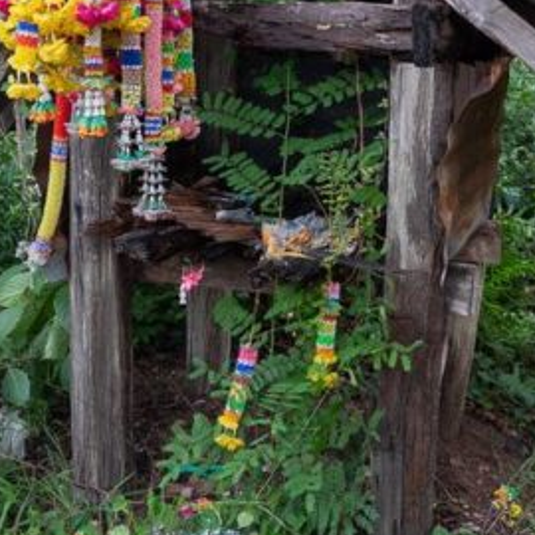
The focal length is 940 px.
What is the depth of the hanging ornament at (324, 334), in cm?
280.1
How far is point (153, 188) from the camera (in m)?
2.78
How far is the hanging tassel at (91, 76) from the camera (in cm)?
250.2
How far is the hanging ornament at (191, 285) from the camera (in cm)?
305.3
